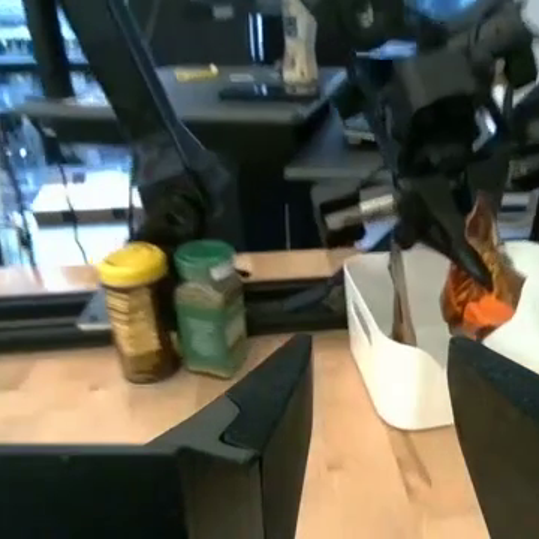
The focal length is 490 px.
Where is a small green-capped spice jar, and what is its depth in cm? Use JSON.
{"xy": [208, 294], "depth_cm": 36.6}
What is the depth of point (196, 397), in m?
0.39
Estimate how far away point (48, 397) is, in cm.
38.0
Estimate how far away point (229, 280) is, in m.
0.38
